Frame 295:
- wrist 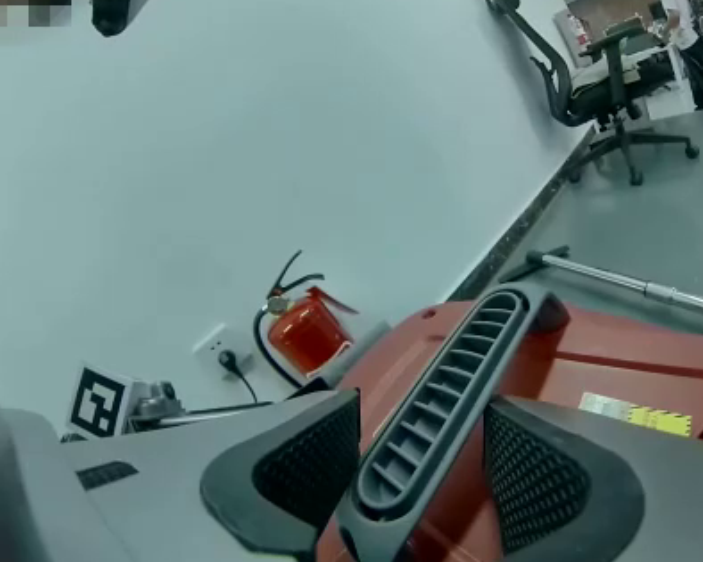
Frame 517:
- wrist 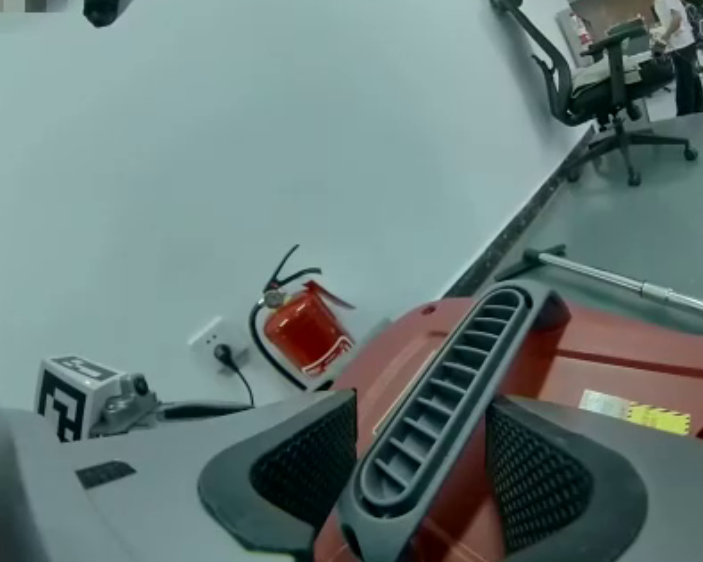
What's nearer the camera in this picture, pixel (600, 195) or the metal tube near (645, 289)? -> metal tube near (645, 289)
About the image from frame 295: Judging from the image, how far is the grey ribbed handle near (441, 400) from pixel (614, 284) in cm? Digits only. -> 65.8
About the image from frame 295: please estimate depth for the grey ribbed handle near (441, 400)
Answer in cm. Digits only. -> 9.8
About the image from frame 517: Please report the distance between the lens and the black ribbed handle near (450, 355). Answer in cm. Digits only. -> 10.7
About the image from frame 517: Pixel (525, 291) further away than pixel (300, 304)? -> Nope
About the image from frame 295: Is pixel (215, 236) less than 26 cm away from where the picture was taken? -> Nope
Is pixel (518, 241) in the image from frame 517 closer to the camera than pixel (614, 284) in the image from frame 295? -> Nope
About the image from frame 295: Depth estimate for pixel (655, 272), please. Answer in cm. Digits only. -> 41.0
